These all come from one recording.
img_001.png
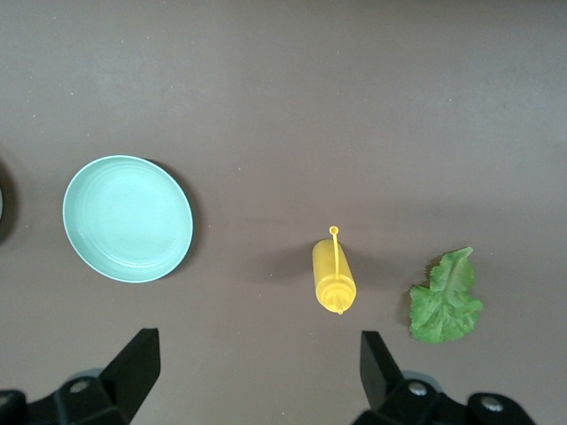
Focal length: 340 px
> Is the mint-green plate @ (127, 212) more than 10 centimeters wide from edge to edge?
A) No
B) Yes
B)
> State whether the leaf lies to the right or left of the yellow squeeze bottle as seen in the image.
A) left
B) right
B)
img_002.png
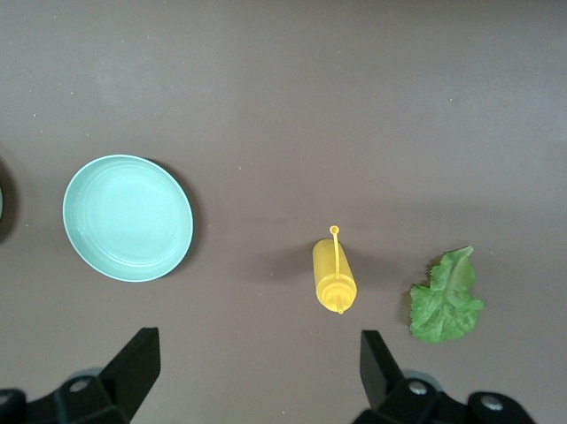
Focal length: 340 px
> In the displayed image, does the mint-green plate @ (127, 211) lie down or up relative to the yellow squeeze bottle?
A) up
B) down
A)
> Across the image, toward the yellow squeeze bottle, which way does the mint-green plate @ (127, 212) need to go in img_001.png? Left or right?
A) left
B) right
B)
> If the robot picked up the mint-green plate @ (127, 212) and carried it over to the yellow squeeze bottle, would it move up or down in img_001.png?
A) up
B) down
B)
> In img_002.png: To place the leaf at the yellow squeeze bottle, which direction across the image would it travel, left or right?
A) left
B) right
A)
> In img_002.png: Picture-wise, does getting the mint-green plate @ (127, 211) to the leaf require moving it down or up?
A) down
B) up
A)
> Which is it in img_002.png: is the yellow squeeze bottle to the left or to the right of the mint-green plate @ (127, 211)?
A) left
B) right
B)
